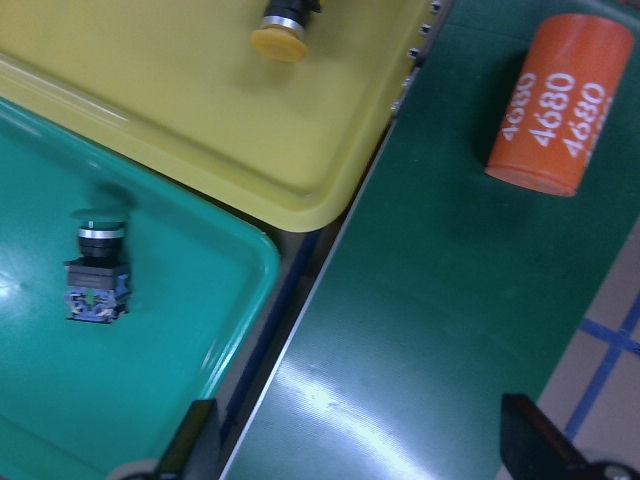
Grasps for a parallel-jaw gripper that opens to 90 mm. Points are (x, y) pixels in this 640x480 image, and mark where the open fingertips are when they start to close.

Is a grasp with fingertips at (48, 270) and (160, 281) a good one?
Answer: Yes

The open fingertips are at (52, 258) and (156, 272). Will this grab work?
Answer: Yes

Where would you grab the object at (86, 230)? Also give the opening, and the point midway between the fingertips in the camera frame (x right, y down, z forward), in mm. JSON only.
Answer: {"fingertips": [[65, 259], [143, 267]], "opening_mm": 59, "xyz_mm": [-159, 16, 339]}

